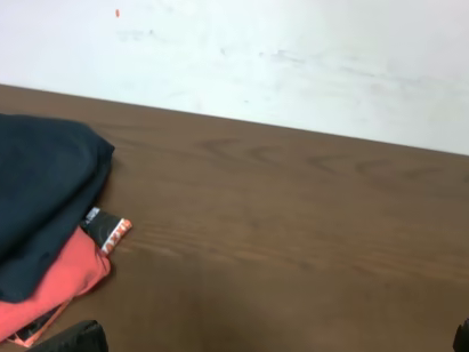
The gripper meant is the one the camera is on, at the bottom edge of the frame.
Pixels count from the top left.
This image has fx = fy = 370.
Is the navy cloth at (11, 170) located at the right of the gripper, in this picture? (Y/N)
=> N
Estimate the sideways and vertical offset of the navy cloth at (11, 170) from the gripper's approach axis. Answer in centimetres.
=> left: 29.1 / down: 6.7
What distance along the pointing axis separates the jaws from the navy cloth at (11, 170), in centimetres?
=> 29.8
